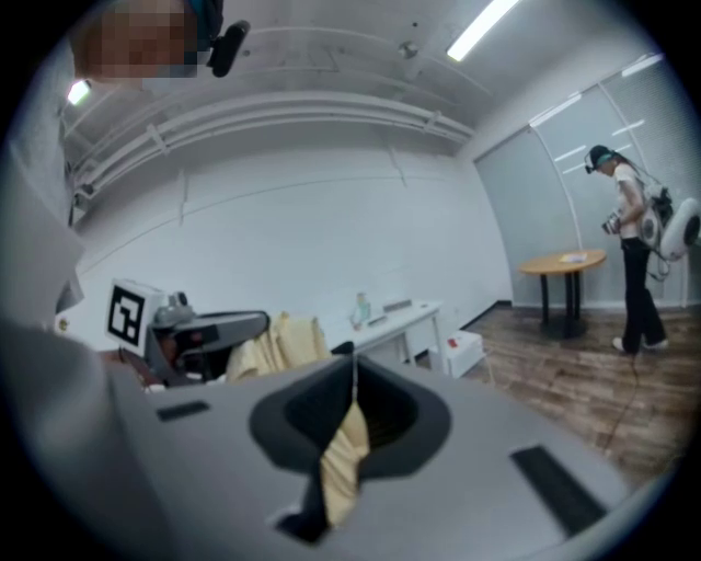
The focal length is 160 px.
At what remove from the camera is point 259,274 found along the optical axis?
1311mm

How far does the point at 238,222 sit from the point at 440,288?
2.261 m

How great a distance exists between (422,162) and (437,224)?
959 mm

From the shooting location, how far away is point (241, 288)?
1.259 metres

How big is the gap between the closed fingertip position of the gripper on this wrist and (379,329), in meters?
0.971

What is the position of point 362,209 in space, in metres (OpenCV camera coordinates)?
(0.064, -0.670, 1.637)

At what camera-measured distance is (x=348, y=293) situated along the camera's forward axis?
1.530 meters

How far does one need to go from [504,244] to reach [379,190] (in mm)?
2028

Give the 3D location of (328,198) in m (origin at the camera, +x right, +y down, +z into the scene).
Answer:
(-0.275, -0.754, 1.544)

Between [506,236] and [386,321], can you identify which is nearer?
[386,321]

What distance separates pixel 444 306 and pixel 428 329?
356 millimetres

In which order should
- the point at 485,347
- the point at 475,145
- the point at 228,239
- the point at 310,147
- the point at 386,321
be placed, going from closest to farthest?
the point at 386,321, the point at 228,239, the point at 485,347, the point at 310,147, the point at 475,145

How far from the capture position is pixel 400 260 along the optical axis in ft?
5.627

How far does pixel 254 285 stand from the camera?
129.4cm

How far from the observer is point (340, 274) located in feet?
4.982

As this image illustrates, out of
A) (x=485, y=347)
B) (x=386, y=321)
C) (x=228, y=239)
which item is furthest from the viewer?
(x=485, y=347)

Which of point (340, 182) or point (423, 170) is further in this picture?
point (423, 170)

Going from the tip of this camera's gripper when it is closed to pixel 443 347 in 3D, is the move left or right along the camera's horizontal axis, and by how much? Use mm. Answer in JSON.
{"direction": "right", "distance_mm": 683}

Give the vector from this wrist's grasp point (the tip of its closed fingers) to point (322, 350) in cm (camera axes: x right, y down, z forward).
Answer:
(-3.7, 4.6, 9.8)

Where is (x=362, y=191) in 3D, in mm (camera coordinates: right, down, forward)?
(67, -896, 1660)

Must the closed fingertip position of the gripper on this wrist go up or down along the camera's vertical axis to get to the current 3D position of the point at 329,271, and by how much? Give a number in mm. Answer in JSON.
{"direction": "up", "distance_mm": 85}

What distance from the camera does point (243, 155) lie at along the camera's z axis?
134.4 centimetres

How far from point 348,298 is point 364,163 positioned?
1.548 meters

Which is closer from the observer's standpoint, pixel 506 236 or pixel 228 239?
pixel 228 239

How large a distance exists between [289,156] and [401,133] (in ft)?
5.580

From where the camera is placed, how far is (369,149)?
1.779m

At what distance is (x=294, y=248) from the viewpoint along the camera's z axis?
1.415m
